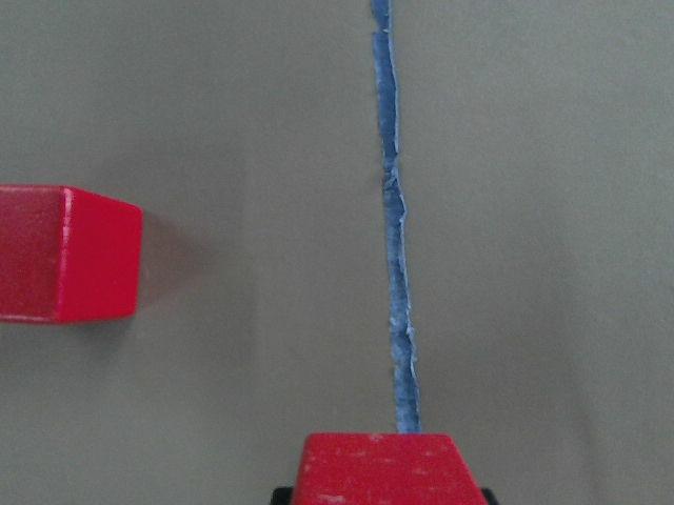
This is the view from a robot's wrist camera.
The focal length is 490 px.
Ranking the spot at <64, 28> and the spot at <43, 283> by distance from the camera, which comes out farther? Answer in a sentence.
Of the spot at <64, 28> and the spot at <43, 283>, the one sitting further away is the spot at <64, 28>.
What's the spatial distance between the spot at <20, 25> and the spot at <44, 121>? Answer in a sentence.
A straight line from the spot at <20, 25> to the spot at <44, 121> would be 5.1 cm long.
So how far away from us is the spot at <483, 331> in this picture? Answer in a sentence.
The range from the camera to the spot at <483, 331> is 19.6 cm.
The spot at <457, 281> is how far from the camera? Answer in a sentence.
Relative to the camera, the spot at <457, 281> sits at a depth of 19.9 cm.
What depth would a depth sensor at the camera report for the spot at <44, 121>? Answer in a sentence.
The z-distance from the camera to the spot at <44, 121> is 22.8 cm.
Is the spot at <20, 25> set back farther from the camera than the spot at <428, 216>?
Yes
